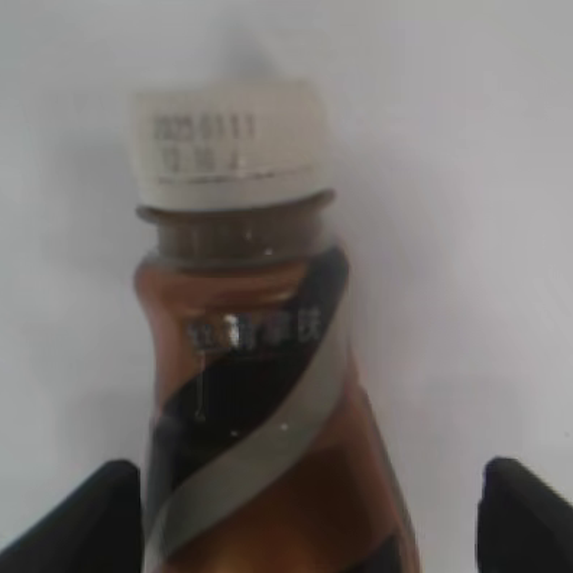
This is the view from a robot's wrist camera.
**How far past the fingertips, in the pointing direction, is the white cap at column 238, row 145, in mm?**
14

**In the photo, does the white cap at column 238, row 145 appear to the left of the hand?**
yes

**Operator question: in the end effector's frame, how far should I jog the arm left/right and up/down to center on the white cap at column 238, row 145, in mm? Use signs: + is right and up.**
(-12, 59)

